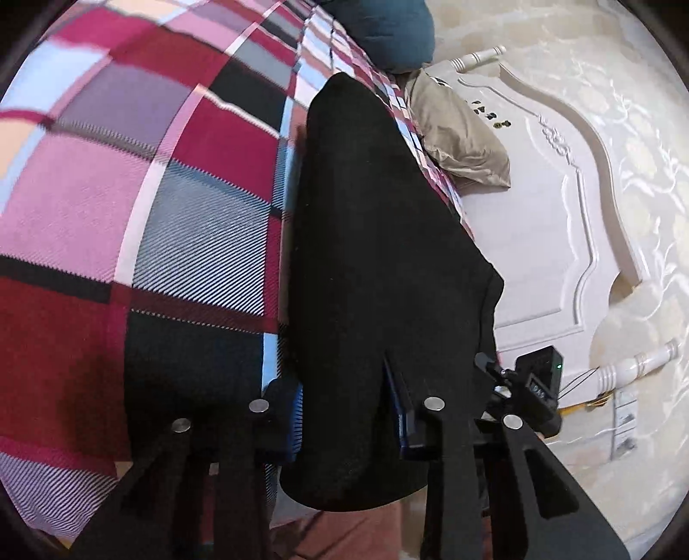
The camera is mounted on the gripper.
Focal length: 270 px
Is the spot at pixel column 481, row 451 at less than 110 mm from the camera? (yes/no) Yes.
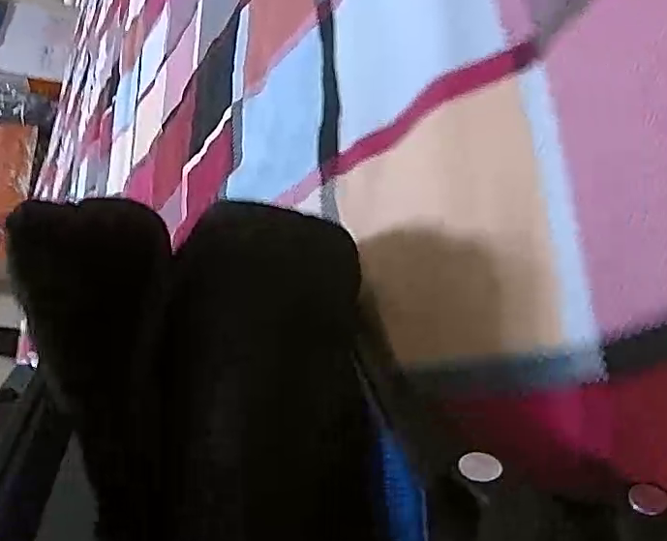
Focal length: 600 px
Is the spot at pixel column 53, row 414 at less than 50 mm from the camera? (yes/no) No.
